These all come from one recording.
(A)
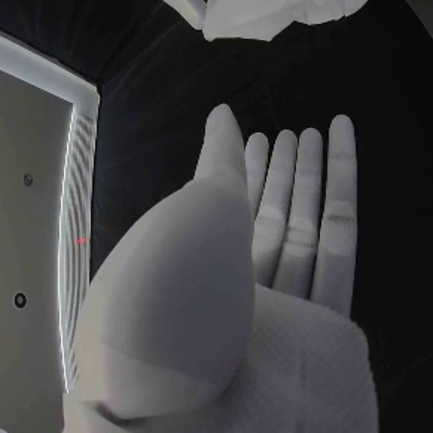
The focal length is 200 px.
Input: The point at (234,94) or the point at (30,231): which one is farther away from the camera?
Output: My answer is the point at (30,231).
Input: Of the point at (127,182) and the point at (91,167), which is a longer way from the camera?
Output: My answer is the point at (91,167).
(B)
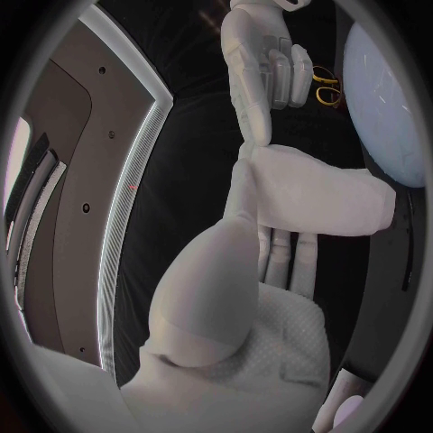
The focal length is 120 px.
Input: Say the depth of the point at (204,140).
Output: I'd estimate 88.7 cm.
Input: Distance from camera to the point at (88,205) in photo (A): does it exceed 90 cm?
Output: Yes
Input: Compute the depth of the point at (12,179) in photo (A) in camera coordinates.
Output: That's 83.2 cm.
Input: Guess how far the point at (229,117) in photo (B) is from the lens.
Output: 83.8 cm or so.
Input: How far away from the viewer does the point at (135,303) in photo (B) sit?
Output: 77.3 cm from the camera.
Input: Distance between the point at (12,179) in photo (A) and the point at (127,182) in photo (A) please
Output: Around 79.0 cm.
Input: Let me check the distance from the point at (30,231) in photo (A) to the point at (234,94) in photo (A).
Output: roughly 130.6 cm
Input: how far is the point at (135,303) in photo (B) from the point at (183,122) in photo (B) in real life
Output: approx 144.4 cm
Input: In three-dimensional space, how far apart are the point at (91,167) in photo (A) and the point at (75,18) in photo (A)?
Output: I get 91.4 cm.
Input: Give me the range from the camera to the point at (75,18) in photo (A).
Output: 87.0 cm from the camera.
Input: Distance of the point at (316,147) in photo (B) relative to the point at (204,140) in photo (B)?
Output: Straight line: 76.9 cm.
